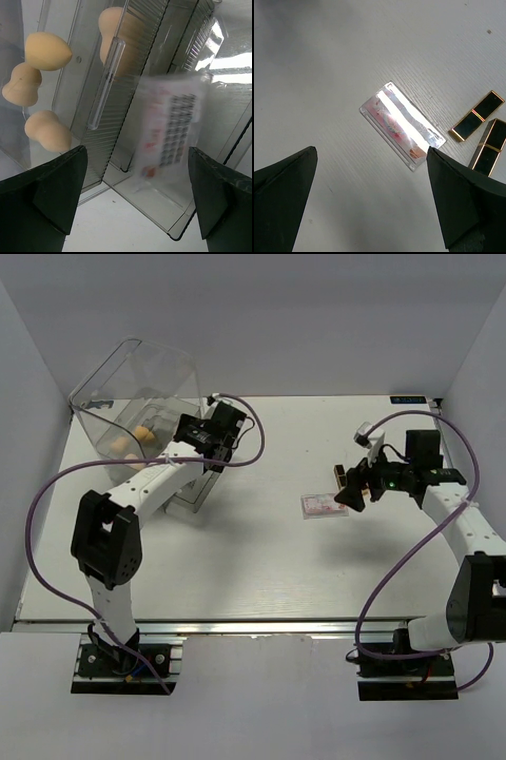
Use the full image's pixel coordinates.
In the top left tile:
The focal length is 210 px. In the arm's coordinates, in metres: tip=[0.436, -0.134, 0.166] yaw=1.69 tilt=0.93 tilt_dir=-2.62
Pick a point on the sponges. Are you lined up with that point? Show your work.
Sponges: at (47, 50)
Going straight down, the gripper lands at: (192, 135)
Error right in the image ≈ -0.113 m
Error up in the image ≈ 0.092 m
Image right, in the arm's axes = (cos(yaw), sin(yaw)) = (cos(1.69), sin(1.69)) = (-0.119, 0.993)
Image up, in the arm's axes = (-sin(yaw), cos(yaw)) = (-0.993, -0.119)
Move = error right × image right + error up × image up = -0.113 × (-0.119, 0.993) + 0.092 × (-0.993, -0.119) = (-0.078, -0.123) m
New position = tip + move = (0.436, -0.134) + (-0.078, -0.123) = (0.358, -0.257) m
Distance to move = √((-0.078)² + (-0.123)²) = 0.146 m
Lined up (within 0.02 m)? 0.146 ≥ 0.02, so no
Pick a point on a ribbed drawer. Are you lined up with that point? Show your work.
Ribbed drawer: at (242, 131)
Going straight down, the gripper lands at: (192, 135)
Error right in the image ≈ 0.062 m
Error up in the image ≈ 0.008 m
Image right, in the arm's axes = (cos(yaw), sin(yaw)) = (cos(1.69), sin(1.69)) = (-0.119, 0.993)
Image up, in the arm's axes = (-sin(yaw), cos(yaw)) = (-0.993, -0.119)
Move = error right × image right + error up × image up = 0.062 × (-0.119, 0.993) + 0.008 × (-0.993, -0.119) = (-0.015, 0.061) m
New position = tip + move = (0.436, -0.134) + (-0.015, 0.061) = (0.421, -0.073) m
Distance to move = √((-0.015)² + 0.061²) = 0.063 m
Lined up (within 0.02 m)? 0.063 ≥ 0.02, so no
